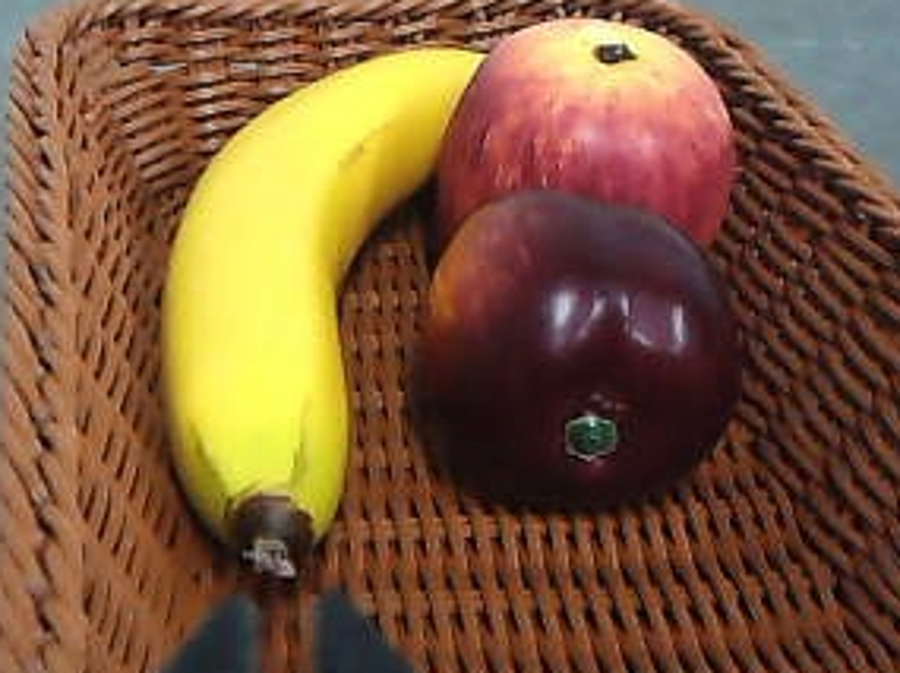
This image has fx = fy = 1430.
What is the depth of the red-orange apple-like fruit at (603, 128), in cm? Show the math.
True span ≈ 6.5 cm
Edge pixels: (450, 127), (731, 130)
Span in the image = √((731 - 450)² + (130 - 127)²) = 281 px
Depth = focal length · true span / span in the image = 1430 · 6.5 / 281 = 33.1 cm
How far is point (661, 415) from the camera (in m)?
0.279
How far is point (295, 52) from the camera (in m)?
0.399
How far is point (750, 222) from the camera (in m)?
0.348
